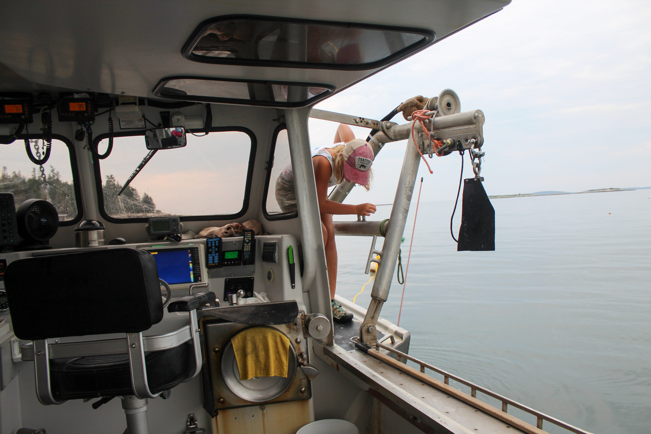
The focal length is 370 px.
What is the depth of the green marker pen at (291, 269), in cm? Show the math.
Edge pixels: (289, 245), (294, 288)
Physical size across the line of sight ≈ 29.6 cm
Size in the image = √((294 - 289)² + (288 - 245)²) = 43 px
Distance = focal length × physical size / size in the image = 370 × 29.6 / 43 = 254.7 cm
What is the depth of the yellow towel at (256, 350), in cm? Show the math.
Edge pixels: (231, 342), (289, 342)
Physical size across the line of sight ≈ 30.8 cm
Size in the image = 289 - 231 = 58 px
Distance = focal length × physical size / size in the image = 370 × 30.8 / 58 = 196.5 cm
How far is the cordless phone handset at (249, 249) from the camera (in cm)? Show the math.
Edge pixels: (250, 229), (247, 265)
Physical size across the line of sight ≈ 28.2 cm
Size in the image = √((250 - 247)² + (265 - 229)²) = 36 px
Distance = focal length × physical size / size in the image = 370 × 28.2 / 36 = 289.8 cm
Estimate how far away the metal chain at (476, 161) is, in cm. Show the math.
Edge pixels: (473, 142), (480, 177)
Physical size across the line of sight ≈ 20.6 cm
Size in the image = √((480 - 473)² + (177 - 142)²) = 36 px
Distance = focal length × physical size / size in the image = 370 × 20.6 / 36 = 211.7 cm
